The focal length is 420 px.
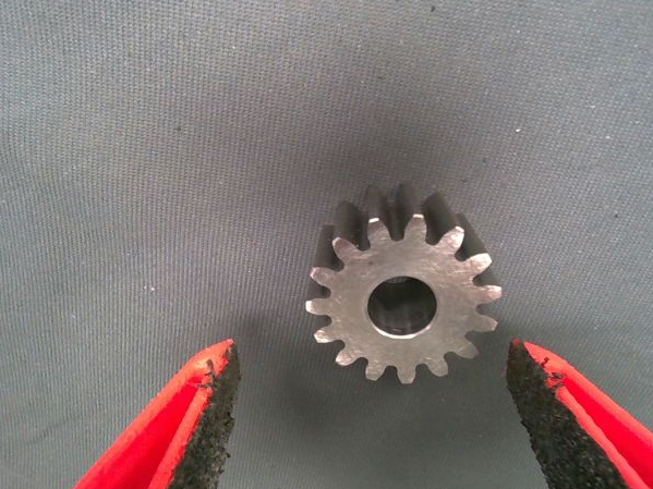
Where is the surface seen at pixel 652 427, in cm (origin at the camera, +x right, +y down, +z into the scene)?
(10.5, 5.9, 12.9)

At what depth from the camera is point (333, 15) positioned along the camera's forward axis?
0.303 feet

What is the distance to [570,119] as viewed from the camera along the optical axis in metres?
0.097

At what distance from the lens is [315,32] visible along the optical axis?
0.094m

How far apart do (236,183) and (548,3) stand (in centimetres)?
8.1

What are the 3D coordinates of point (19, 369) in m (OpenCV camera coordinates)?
(-0.102, 0.042, 0.139)

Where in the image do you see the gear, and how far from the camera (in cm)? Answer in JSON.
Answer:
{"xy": [403, 296], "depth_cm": 10.3}

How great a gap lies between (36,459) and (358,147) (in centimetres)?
16.4

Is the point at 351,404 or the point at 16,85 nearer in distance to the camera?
the point at 16,85

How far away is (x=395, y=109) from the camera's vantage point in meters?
0.098

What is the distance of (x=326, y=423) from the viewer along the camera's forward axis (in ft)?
0.452

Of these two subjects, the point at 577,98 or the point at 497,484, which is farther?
the point at 497,484

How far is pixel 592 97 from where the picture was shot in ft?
0.311

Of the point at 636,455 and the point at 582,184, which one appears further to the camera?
the point at 582,184

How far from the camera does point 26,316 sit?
13.0 centimetres

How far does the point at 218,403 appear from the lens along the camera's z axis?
0.082 metres

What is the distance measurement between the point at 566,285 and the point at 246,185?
0.297 ft

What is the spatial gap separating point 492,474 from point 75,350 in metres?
0.145
